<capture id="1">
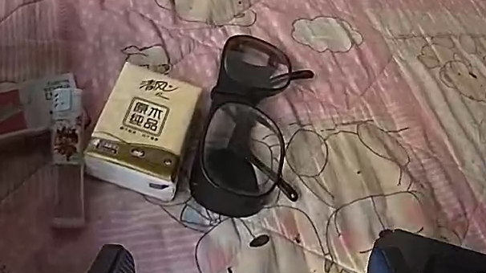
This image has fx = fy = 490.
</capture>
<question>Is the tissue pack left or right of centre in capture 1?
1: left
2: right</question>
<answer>1</answer>
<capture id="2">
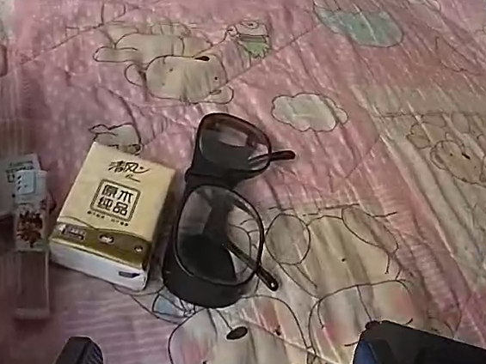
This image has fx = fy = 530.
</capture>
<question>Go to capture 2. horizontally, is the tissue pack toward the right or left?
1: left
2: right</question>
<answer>1</answer>
